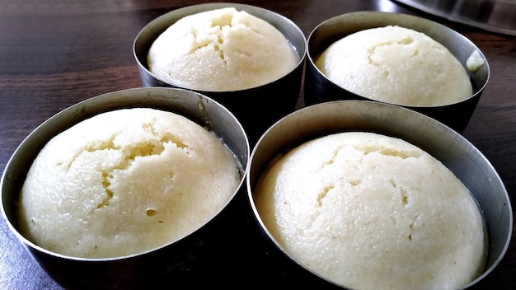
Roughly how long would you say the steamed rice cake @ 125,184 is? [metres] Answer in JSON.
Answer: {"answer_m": 0.073}
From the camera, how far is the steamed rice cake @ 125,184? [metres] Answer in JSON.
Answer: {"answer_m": 0.190}
